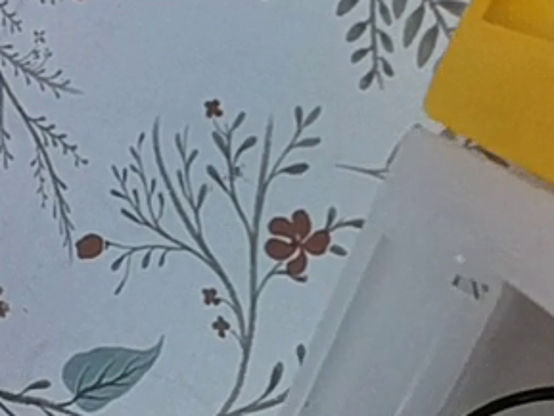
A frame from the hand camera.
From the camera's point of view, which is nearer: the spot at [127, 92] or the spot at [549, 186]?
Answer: the spot at [549, 186]
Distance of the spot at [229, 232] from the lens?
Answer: around 5 inches
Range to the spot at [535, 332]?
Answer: around 5 inches
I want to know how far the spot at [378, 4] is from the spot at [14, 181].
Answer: around 4 inches
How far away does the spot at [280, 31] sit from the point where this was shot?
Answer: around 5 inches
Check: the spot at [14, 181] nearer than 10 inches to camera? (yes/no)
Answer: yes
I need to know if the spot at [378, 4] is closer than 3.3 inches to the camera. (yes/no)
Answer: no
